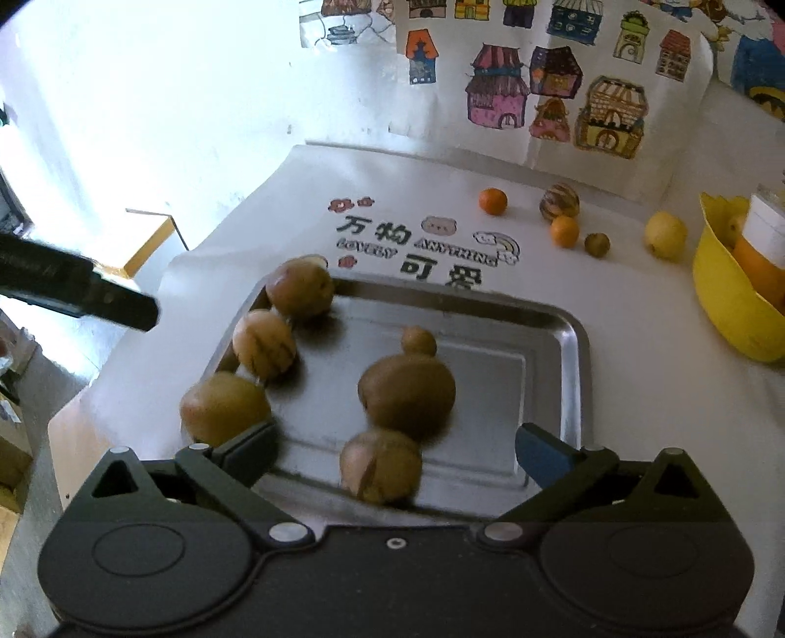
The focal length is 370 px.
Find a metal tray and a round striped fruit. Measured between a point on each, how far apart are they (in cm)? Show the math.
Metal tray: at (571, 343), depth ≈ 28.7 cm
Round striped fruit: at (380, 464), depth ≈ 20.2 cm
Difference in the image plane ≈ 17.1 cm
Depth difference = 28.7 − 20.2 = 8.5 cm
Straight-line distance = √(difference in the image plane² + depth difference²) = √(17.1² + 8.5²) = 19.1 cm
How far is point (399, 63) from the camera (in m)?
0.376
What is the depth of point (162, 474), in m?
0.071
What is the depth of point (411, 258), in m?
0.367
